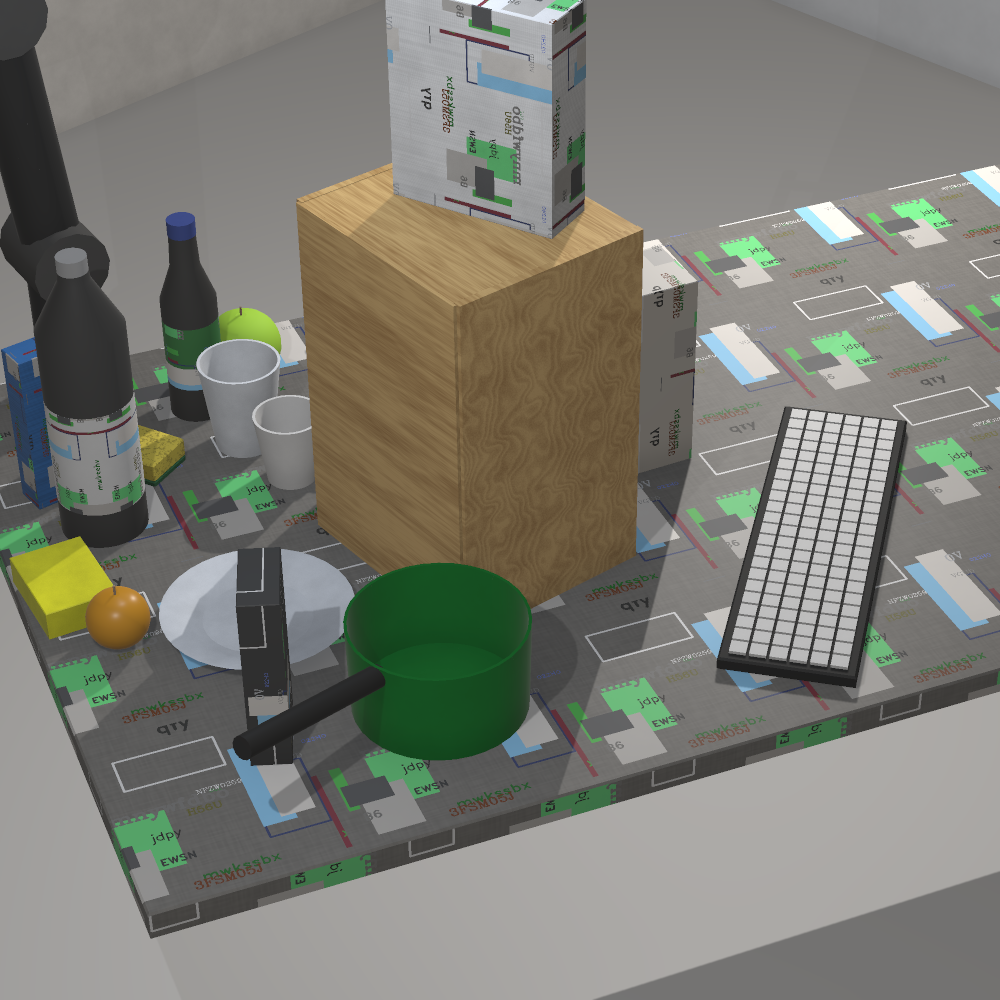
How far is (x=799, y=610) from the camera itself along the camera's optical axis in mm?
2391

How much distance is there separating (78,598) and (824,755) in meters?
1.524

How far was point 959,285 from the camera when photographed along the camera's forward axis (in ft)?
9.505

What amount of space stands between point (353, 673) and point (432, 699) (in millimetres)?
87

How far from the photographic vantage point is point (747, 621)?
7.786 ft

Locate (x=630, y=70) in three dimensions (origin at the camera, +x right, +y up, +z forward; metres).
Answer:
(0.281, 0.925, 5.406)

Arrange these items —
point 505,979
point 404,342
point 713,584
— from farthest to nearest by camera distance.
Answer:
1. point 505,979
2. point 713,584
3. point 404,342

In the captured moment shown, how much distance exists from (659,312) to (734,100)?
288.6 cm

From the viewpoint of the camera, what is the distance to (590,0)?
5.696m

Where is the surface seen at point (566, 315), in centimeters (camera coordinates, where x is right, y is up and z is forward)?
(6.0, 16.6, 225.7)

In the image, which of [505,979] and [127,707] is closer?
[127,707]

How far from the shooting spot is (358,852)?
215.1 centimetres

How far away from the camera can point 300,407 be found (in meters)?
2.591

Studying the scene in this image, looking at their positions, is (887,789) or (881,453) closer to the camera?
(881,453)

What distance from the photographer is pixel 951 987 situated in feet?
10.656

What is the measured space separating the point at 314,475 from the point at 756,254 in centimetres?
67.0

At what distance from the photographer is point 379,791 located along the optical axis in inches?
87.12

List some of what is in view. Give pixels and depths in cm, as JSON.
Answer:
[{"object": "bottle", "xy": [186, 318], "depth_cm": 261.3}, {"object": "keyboard", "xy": [815, 548], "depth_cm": 246.5}]
